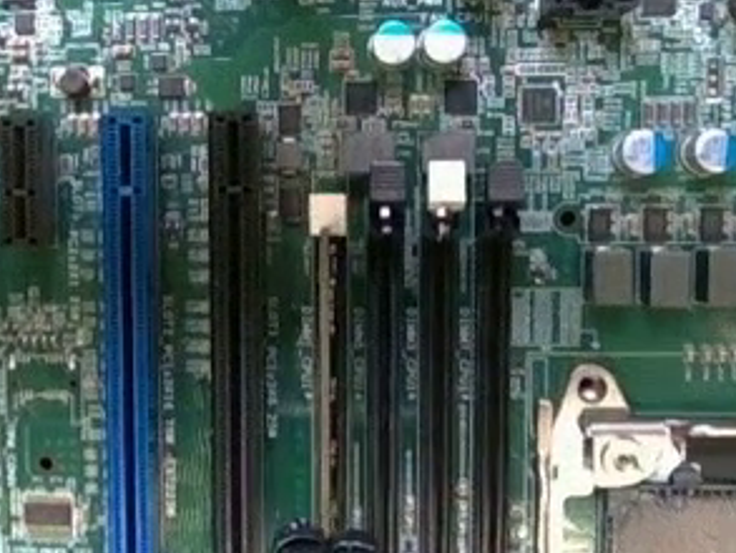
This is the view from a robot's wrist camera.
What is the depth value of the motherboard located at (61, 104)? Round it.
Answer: 19 centimetres.
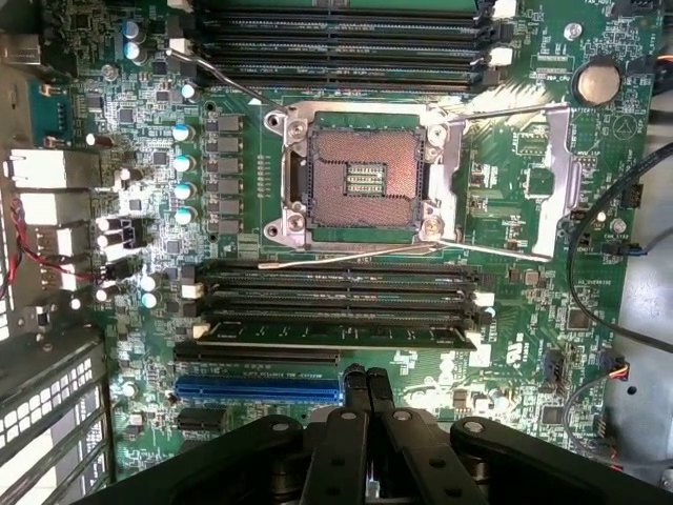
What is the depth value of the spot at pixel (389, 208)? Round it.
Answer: 21 centimetres.
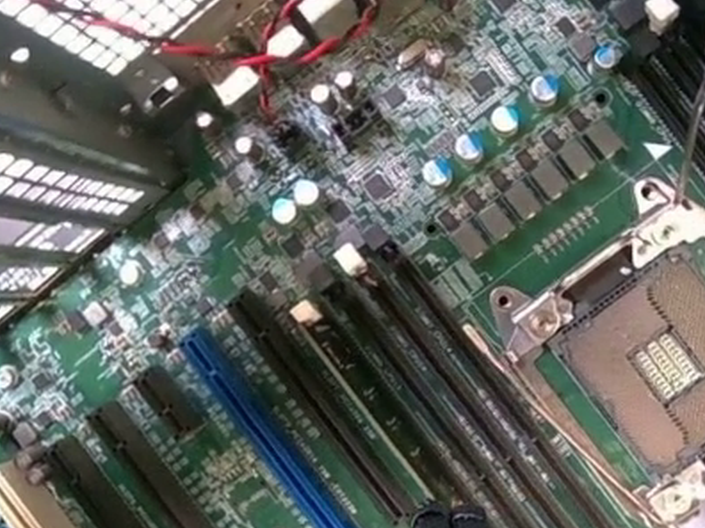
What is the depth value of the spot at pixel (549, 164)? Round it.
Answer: 21 centimetres.
